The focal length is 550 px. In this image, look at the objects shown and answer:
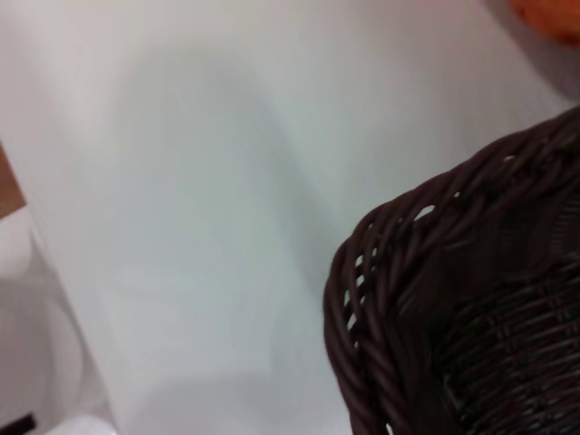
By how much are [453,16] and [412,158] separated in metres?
0.07

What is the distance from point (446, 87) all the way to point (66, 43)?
0.575ft

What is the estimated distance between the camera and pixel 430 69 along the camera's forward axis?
243 millimetres

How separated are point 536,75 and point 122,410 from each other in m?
0.23

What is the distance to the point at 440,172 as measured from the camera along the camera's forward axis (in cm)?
24.0

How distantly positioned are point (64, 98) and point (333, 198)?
0.436 feet

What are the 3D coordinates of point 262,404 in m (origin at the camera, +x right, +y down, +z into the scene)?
(-0.015, 0.080, 0.237)

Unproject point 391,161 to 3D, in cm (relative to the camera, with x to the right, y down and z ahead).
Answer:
(4.2, -2.5, 24.2)

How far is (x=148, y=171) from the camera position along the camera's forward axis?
0.824 ft

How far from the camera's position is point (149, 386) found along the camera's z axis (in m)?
0.24

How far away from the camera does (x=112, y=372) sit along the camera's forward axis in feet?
0.80

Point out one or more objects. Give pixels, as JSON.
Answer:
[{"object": "orange basket", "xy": [553, 14]}, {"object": "brown basket", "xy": [453, 300]}]

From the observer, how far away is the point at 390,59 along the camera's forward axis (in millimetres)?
245

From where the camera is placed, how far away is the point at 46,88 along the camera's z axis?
0.845ft

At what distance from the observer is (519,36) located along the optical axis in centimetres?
24.1
